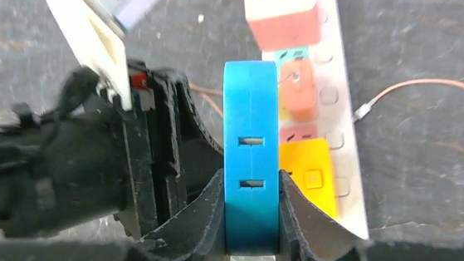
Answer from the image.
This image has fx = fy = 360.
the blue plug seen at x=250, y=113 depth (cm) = 10.7
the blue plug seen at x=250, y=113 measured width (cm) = 1.6
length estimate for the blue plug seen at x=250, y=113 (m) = 0.060
